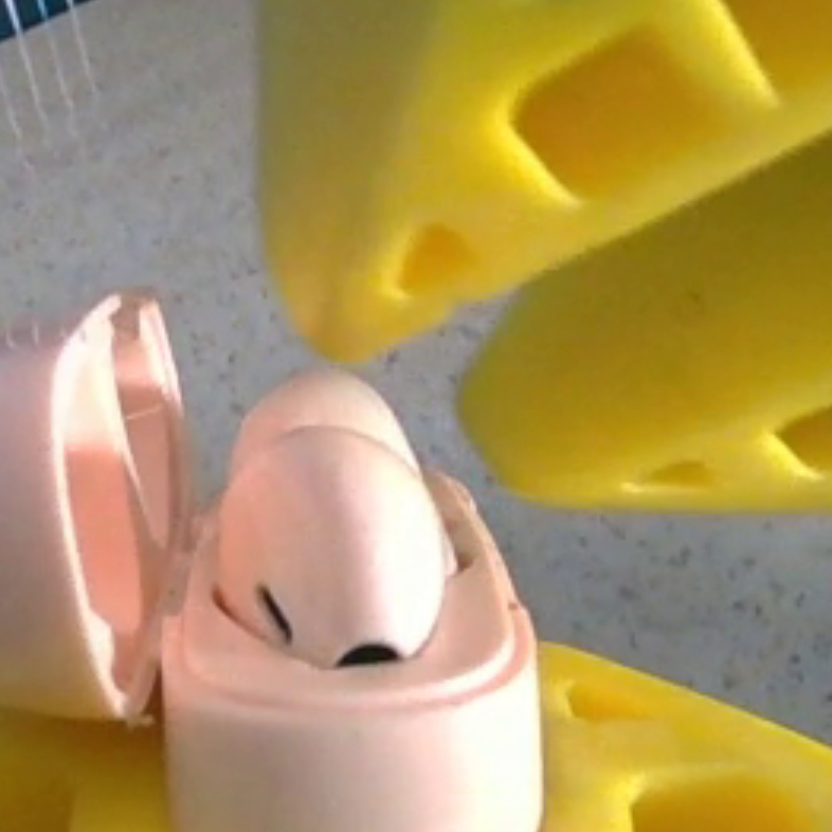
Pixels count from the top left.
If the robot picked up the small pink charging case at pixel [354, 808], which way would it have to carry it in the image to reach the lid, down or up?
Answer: up
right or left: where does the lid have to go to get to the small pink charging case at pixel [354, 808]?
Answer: right
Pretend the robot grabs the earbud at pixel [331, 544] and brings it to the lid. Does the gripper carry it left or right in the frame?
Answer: left
